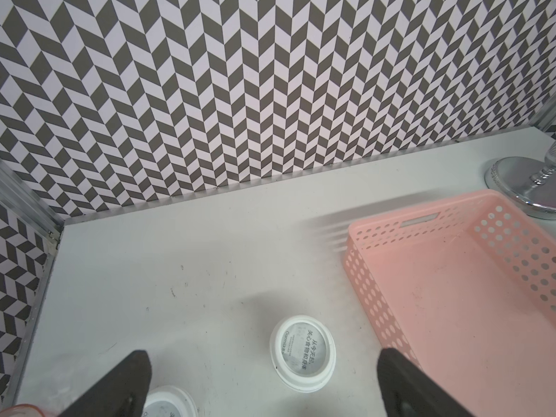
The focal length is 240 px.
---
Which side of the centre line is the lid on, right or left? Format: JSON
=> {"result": "left"}
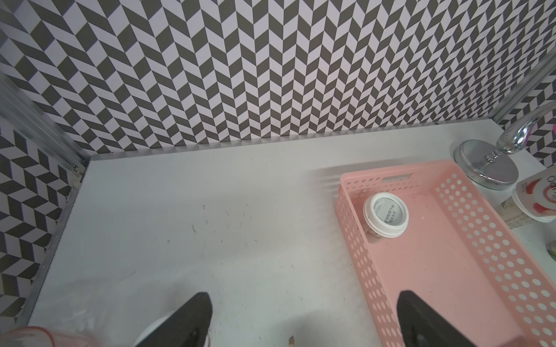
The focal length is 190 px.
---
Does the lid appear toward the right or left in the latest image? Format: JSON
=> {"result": "right"}
